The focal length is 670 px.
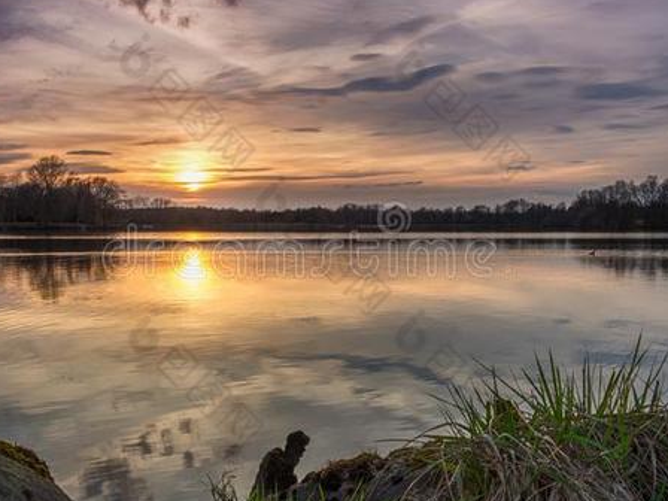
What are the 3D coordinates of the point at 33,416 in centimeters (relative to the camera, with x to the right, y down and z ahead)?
(-387, 214, 852)

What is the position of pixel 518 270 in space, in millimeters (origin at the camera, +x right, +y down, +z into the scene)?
(8890, 972, 32393)

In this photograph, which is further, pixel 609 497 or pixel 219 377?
pixel 219 377

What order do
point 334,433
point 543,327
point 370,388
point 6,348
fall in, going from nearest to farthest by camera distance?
point 334,433 → point 370,388 → point 6,348 → point 543,327

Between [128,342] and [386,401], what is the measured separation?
689 cm

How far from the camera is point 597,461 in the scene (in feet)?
8.84

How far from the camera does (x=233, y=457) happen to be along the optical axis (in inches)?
281

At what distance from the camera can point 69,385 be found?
33.3 feet

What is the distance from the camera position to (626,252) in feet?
156

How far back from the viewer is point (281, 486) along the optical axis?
4748 mm

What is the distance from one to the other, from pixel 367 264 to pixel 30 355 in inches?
946

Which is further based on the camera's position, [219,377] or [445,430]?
[219,377]

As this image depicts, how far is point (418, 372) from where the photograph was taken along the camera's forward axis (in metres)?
11.2

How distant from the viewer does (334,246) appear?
56772 mm

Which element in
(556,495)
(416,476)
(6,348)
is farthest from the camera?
(6,348)

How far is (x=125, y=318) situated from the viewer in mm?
17361

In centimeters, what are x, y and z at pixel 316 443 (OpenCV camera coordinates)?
(-19, 217, 751)

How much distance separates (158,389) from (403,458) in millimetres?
7317

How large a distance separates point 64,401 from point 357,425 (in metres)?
4.16

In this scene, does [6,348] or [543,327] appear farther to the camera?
[543,327]

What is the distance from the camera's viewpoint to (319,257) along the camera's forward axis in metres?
41.8

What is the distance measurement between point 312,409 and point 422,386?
2035 mm

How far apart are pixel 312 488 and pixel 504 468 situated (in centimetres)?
185
